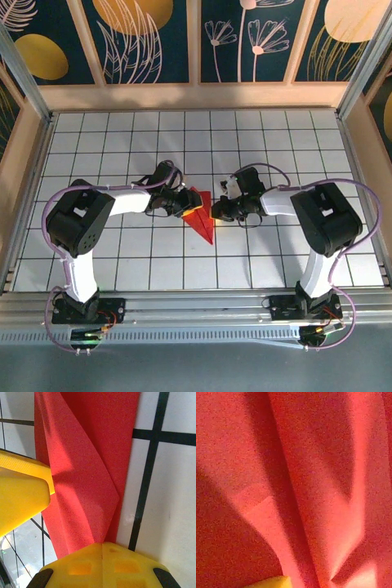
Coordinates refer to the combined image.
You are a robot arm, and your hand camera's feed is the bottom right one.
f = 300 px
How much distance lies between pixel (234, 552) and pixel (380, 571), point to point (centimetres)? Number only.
5.8
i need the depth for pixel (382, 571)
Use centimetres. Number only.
11.1
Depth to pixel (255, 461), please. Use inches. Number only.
3.0
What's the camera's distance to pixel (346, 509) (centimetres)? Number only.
8.8
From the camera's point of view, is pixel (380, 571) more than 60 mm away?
yes
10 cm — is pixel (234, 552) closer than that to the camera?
yes
